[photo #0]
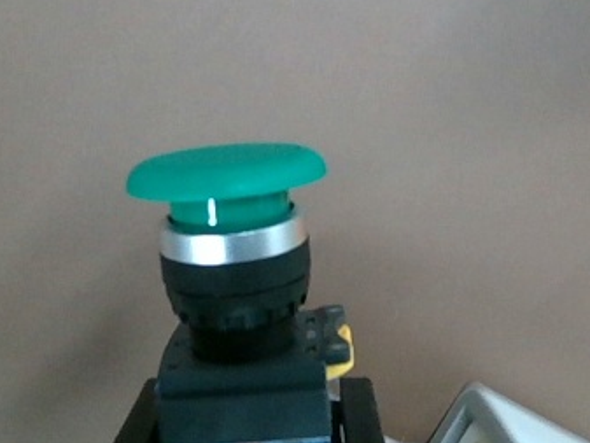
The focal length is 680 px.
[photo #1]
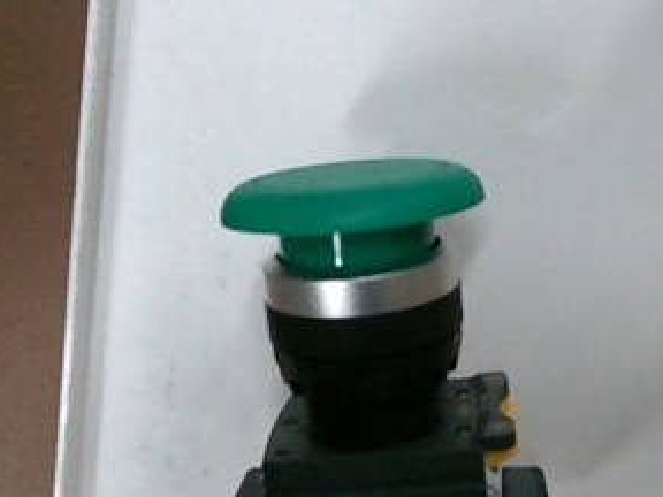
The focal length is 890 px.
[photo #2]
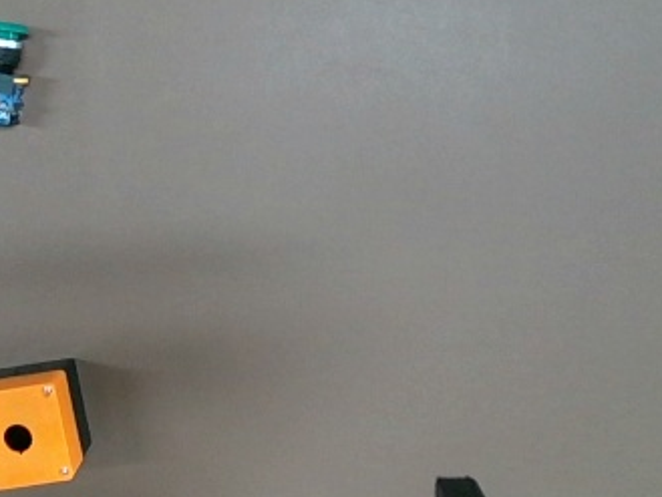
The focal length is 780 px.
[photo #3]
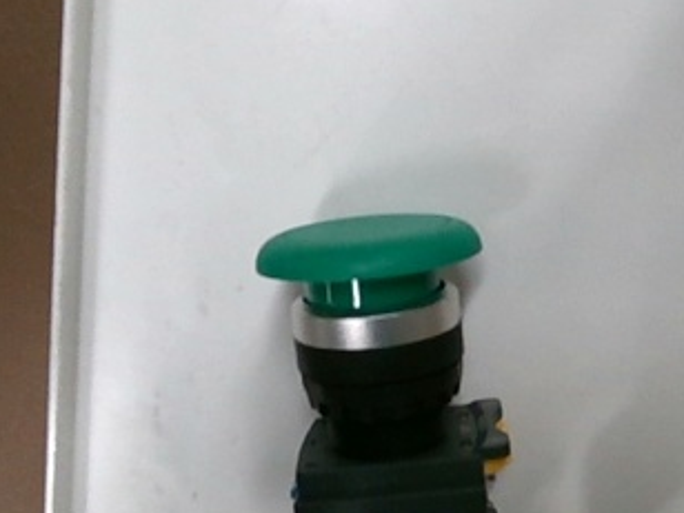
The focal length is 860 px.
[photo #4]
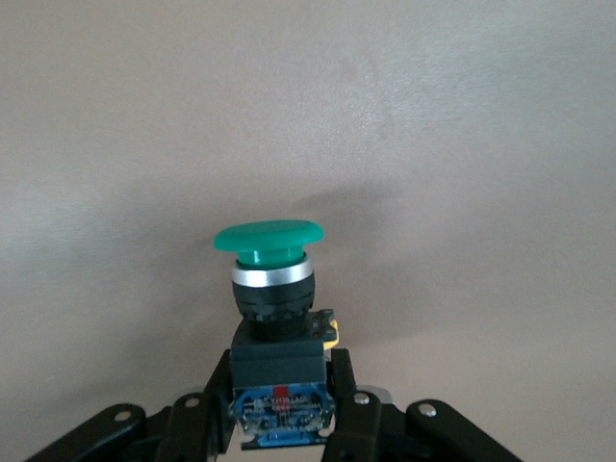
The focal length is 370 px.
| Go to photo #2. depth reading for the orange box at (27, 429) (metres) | 0.586 |
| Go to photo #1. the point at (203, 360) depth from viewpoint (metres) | 0.237 |
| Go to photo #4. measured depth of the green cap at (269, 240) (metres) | 0.122 |
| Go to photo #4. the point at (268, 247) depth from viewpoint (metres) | 0.121 |
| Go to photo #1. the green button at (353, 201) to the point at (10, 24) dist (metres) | 0.175 |
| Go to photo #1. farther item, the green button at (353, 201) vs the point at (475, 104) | point at (475, 104) |
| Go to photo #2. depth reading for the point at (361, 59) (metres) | 0.607 |
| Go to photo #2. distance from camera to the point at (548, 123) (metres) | 0.626 |
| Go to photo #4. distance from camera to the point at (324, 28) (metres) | 0.166 |
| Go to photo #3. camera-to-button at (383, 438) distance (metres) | 0.177 |
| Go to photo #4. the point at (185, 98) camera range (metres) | 0.169 |
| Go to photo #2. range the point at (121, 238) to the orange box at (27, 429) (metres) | 0.164 |
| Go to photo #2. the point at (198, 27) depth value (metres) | 0.593 |
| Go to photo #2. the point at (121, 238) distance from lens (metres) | 0.617 |
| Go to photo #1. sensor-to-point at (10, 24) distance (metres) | 0.259 |
